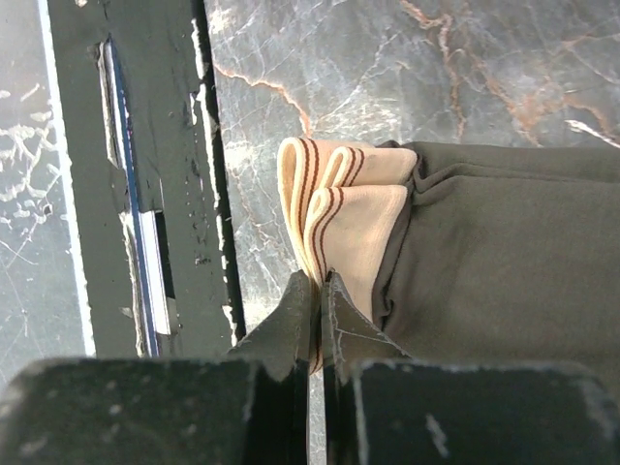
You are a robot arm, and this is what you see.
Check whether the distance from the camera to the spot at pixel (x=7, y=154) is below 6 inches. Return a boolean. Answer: false
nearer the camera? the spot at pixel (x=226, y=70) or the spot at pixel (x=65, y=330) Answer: the spot at pixel (x=226, y=70)
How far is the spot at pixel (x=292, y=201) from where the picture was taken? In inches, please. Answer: 5.7 inches
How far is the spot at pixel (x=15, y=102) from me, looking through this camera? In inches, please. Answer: 11.5 inches
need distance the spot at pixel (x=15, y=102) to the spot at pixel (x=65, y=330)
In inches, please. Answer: 6.3 inches
